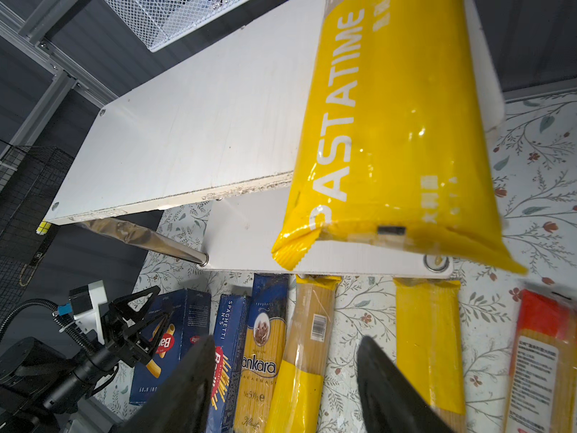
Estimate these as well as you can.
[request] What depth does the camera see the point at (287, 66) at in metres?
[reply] around 0.197 meters
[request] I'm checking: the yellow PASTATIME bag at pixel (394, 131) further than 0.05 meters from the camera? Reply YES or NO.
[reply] YES
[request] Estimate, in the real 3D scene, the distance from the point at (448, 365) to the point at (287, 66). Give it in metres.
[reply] around 0.396 meters
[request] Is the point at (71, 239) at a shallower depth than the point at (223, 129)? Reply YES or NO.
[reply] NO
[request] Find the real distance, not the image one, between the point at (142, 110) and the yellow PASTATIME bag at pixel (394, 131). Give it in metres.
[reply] around 0.337 meters
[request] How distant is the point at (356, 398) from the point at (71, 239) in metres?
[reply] around 0.784 meters
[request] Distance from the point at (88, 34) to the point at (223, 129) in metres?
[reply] around 0.620 meters
